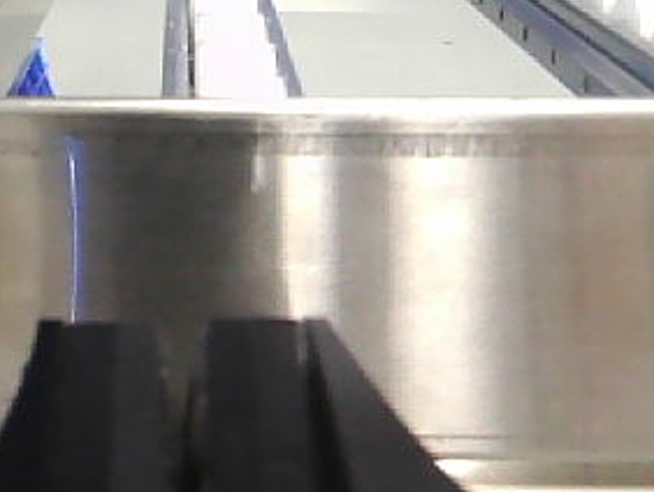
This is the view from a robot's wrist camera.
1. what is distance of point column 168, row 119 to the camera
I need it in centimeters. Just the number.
18.4
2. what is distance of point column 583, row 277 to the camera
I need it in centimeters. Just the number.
20.7
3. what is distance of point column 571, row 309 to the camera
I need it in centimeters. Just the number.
20.8
